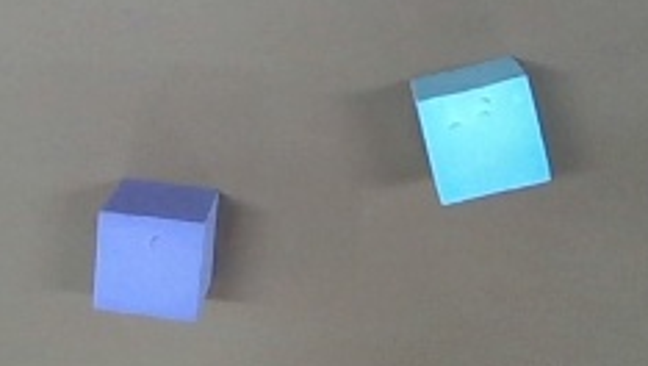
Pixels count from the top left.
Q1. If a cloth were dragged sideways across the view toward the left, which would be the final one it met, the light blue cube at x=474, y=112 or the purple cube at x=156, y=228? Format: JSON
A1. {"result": "the purple cube"}

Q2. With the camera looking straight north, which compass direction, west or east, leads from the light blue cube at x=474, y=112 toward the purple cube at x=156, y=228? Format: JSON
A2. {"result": "west"}

